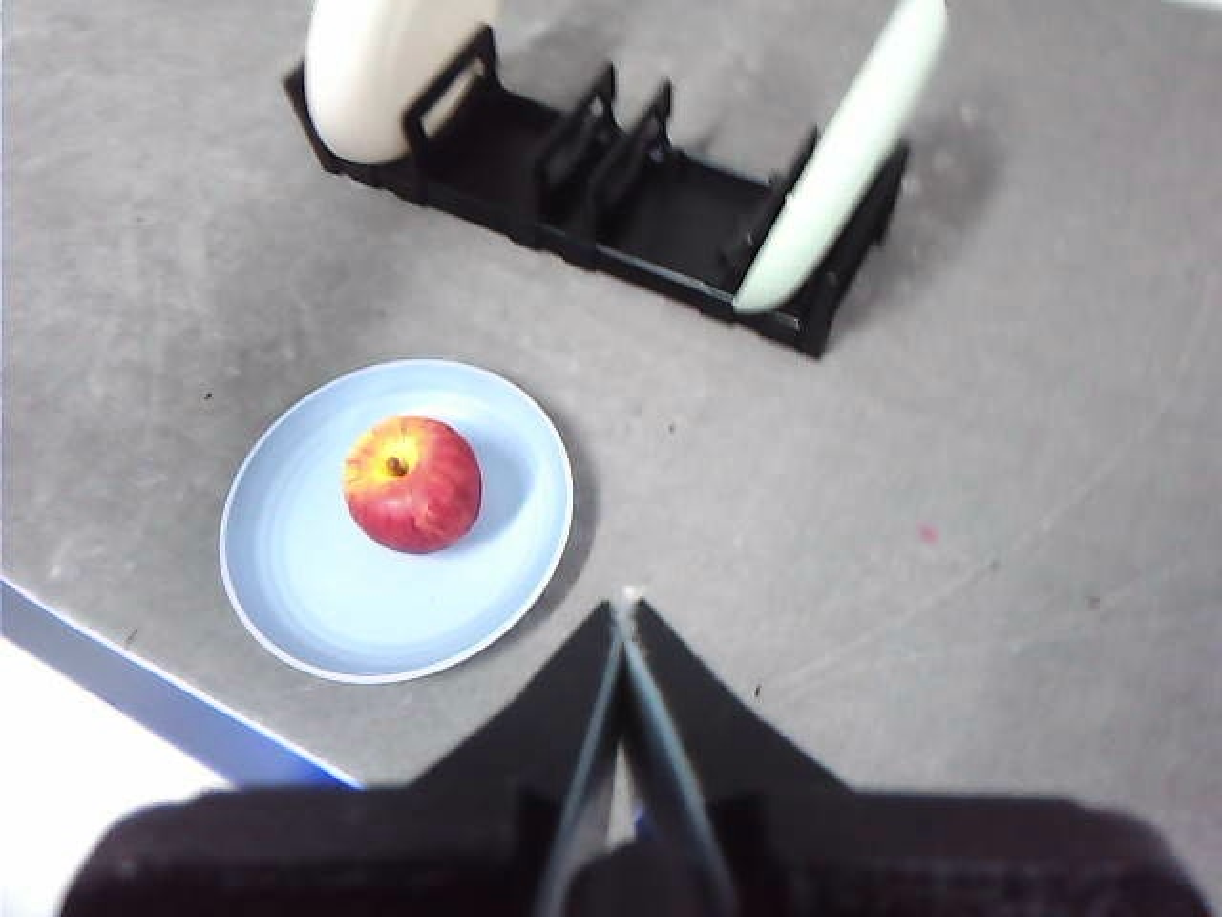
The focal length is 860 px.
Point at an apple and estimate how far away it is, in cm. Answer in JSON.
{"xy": [413, 482], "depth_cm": 44.0}
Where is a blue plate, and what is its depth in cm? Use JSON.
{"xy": [382, 616], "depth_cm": 47.5}
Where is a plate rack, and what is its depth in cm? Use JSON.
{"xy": [608, 193], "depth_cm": 56.0}
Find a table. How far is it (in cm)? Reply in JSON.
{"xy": [991, 478], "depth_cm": 49.6}
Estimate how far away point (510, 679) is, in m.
0.461
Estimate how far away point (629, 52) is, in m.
0.685
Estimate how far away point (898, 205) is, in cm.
59.4
